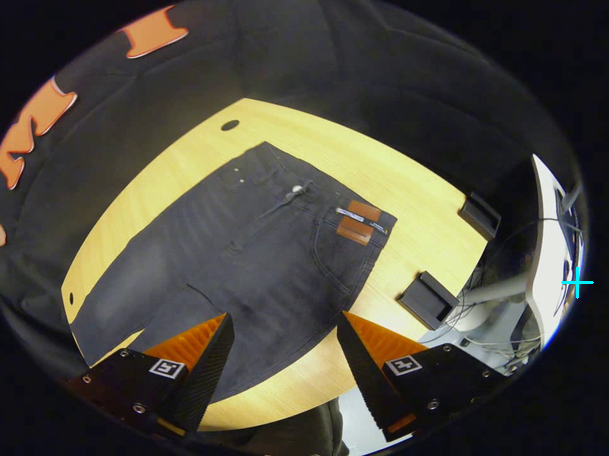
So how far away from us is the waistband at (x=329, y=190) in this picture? 0.30 metres.
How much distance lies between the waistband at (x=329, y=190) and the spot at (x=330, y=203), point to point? 0.03 metres.
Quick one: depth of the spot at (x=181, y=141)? 0.47 metres.
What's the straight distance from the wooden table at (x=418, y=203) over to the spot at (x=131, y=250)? 0.55 metres.
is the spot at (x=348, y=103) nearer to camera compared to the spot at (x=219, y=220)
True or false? False.
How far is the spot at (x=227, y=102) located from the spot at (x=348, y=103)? 0.48 metres.
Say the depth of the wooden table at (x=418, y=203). 0.29 metres.
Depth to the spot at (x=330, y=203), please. 0.28 metres.
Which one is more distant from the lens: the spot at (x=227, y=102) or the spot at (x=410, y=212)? The spot at (x=227, y=102).
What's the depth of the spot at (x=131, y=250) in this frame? 0.31 metres.
